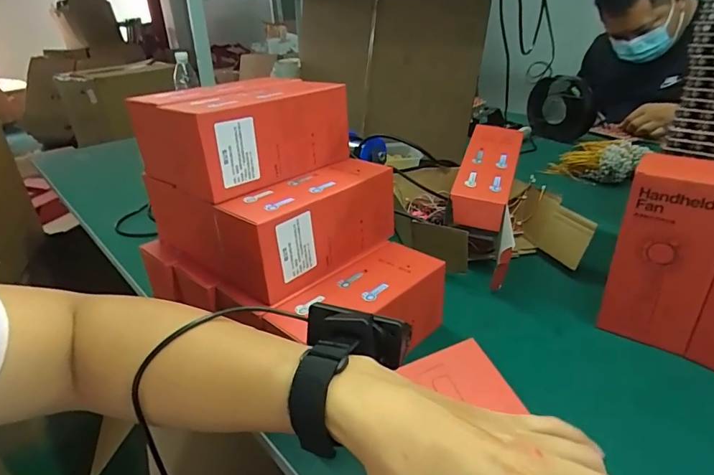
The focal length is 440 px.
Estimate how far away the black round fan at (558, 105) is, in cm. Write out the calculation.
Endpoints: (526, 111), (596, 111)
True size: about 18.6 cm
Size in pixels = 596 - 526 = 70 px
Depth = focal length * true size / size in pixels = 440 * 18.6 / 70 = 116.9 cm
